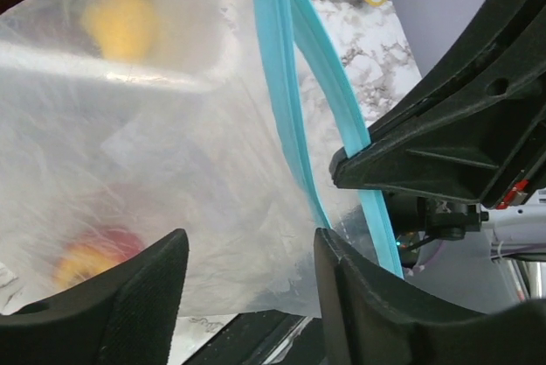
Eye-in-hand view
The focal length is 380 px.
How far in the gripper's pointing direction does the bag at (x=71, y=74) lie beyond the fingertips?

Close to 107mm.

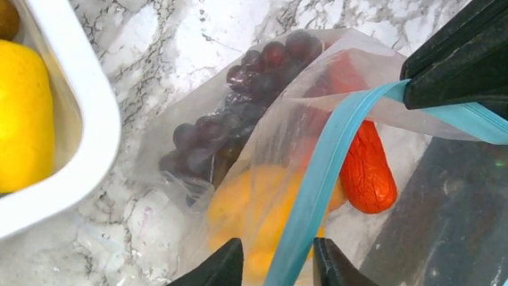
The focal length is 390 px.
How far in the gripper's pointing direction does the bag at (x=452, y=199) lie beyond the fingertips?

Close to 196mm.

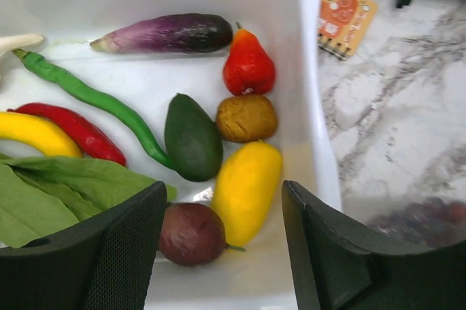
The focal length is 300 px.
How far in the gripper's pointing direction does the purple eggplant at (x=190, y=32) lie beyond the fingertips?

Close to 229mm.

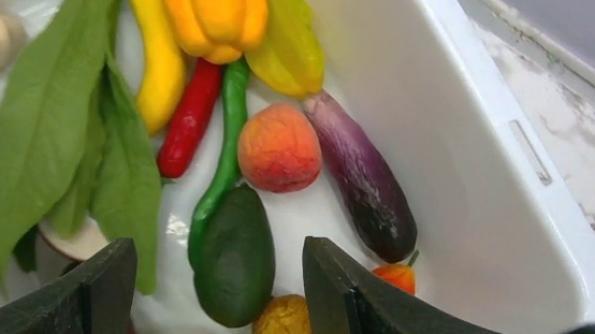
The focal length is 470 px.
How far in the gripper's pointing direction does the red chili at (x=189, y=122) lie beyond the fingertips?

Close to 188mm.

